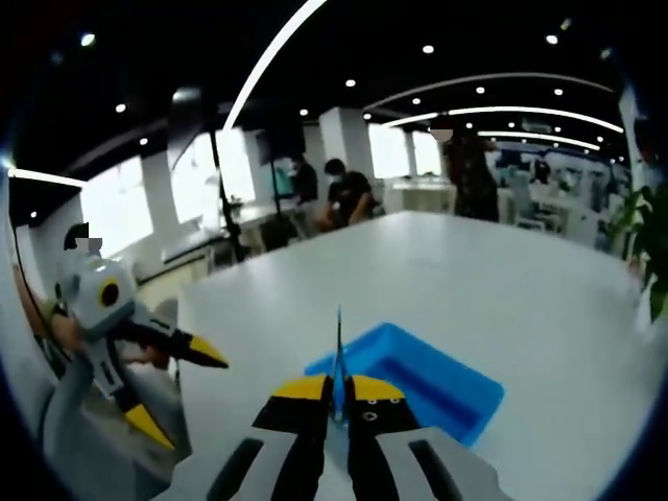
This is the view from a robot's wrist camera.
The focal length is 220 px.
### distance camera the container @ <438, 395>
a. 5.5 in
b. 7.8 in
b

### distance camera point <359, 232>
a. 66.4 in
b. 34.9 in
b

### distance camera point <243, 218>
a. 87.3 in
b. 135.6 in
a

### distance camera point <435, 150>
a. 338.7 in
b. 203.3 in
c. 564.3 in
b

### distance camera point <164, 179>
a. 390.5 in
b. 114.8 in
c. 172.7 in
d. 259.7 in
b

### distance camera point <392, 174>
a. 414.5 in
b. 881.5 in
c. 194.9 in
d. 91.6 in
c

